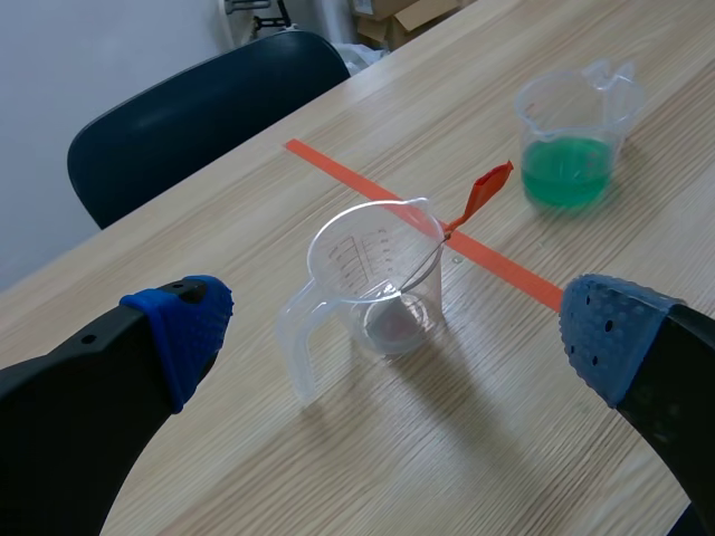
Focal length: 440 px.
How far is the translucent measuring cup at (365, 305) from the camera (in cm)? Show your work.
Physical size ≈ 10.4 cm
Opposite edges: (325, 225), (390, 353)
Apparent size = √((390 − 325)² + (353 − 225)²) = 144 px
Depth = focal length × physical size ÷ apparent size = 440 × 10.4 ÷ 144 = 31.8 cm
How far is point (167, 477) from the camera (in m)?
0.31
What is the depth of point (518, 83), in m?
0.54
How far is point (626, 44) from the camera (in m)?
0.54
